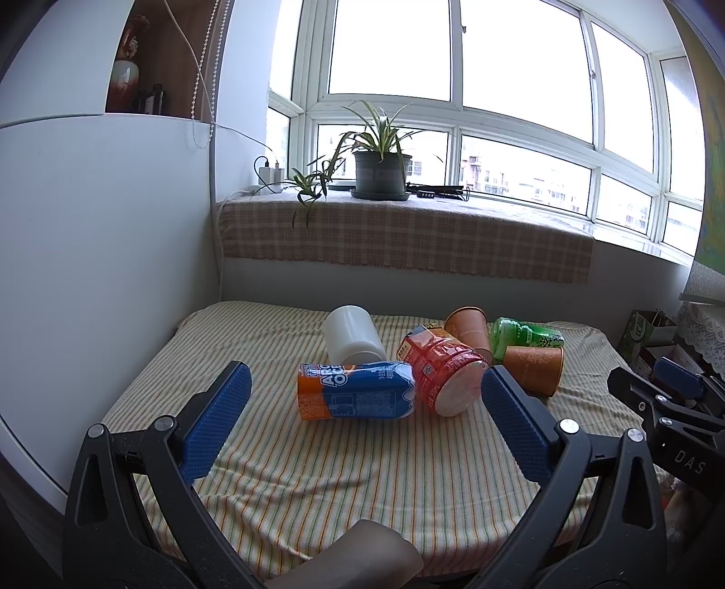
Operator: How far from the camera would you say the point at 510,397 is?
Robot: 81 millimeters
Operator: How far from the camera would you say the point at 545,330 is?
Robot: 365 millimeters
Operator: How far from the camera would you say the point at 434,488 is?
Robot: 205 millimeters
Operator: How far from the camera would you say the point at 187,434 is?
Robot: 60 millimeters
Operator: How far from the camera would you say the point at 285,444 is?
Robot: 249 millimeters
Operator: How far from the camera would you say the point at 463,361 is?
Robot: 264 millimeters
